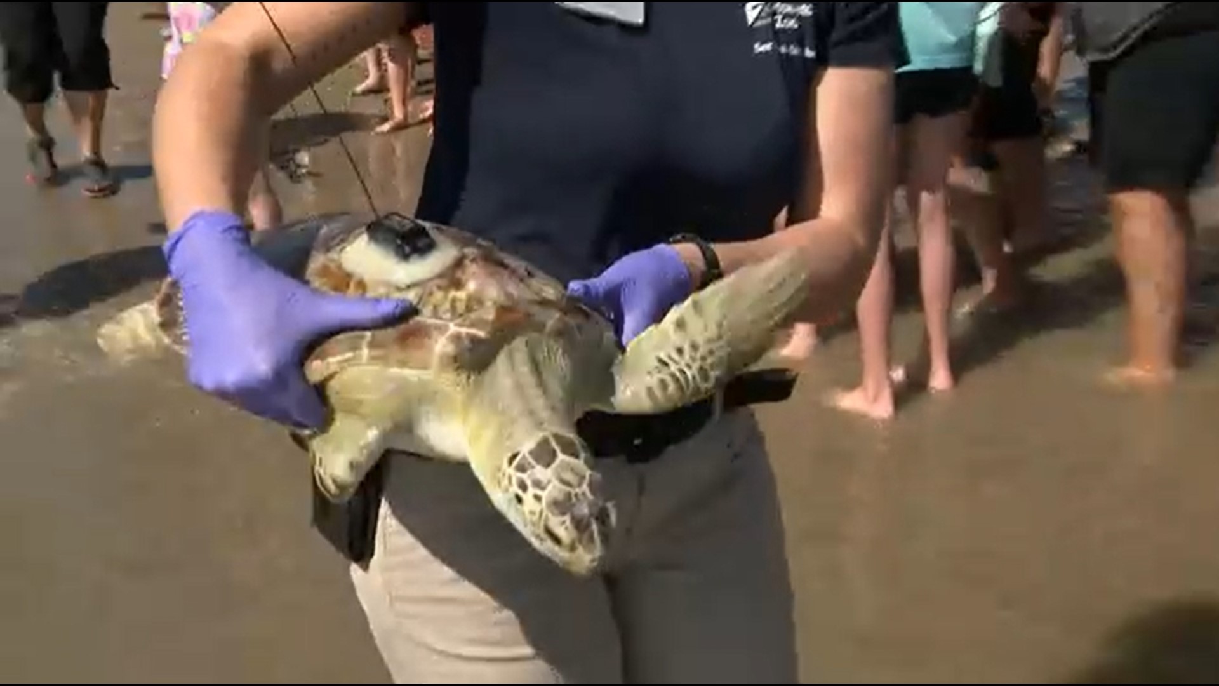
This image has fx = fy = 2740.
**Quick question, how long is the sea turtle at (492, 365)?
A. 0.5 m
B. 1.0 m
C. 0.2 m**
A

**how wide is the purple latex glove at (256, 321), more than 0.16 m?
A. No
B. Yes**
A

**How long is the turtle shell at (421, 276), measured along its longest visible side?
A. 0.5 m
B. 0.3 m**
B

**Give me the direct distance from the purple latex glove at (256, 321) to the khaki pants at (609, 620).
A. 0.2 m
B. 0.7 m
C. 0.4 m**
C

